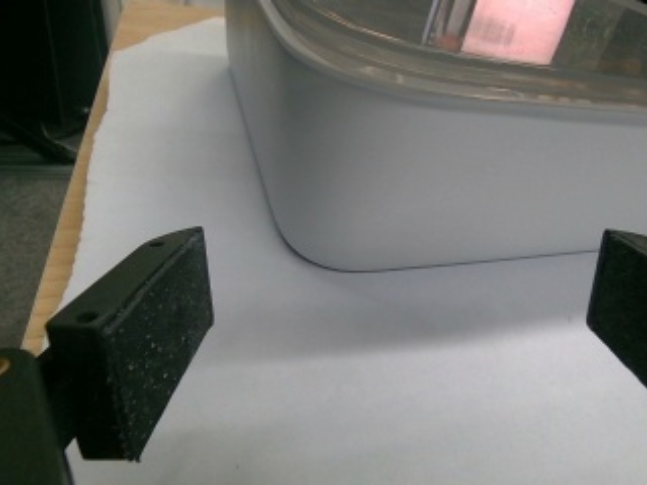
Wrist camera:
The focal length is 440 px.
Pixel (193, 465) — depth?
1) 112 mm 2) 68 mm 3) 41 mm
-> 1
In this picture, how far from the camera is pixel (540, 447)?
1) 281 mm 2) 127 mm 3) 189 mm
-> 2
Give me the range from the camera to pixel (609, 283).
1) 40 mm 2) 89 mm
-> 2
